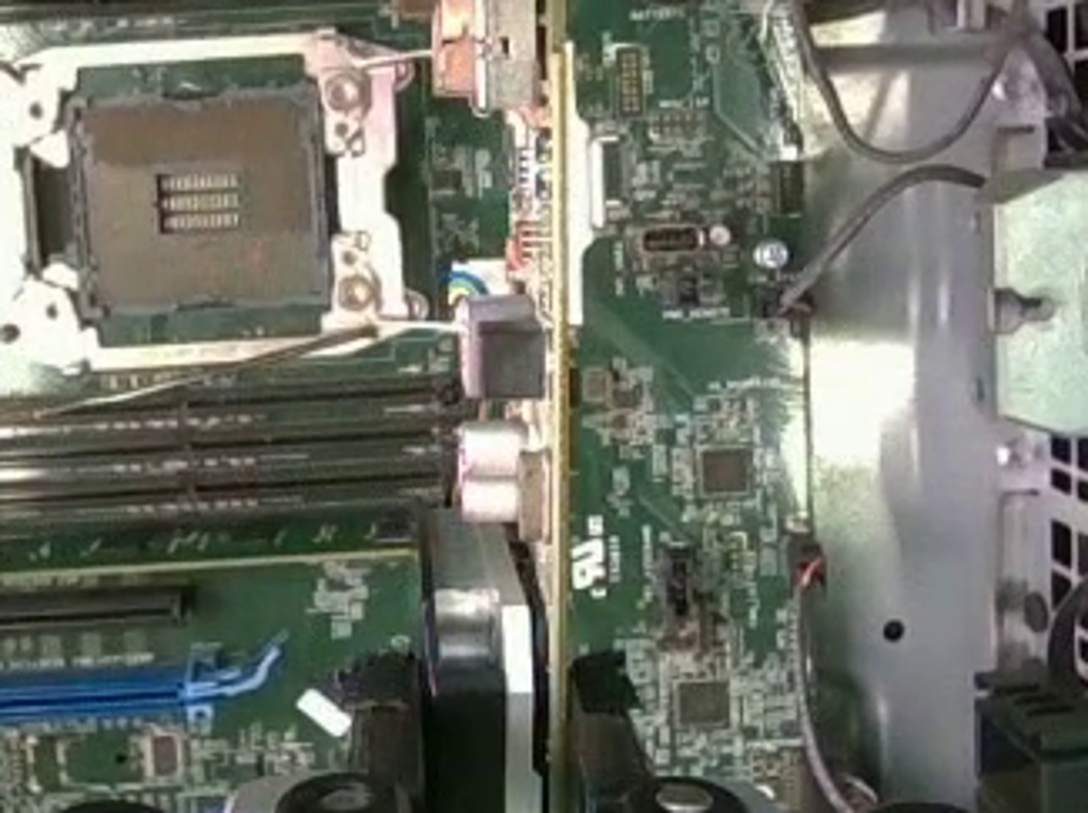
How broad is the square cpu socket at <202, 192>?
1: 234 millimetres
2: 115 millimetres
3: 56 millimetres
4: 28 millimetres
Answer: 3
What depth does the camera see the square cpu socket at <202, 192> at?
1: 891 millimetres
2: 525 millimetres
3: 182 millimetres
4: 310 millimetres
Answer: 4
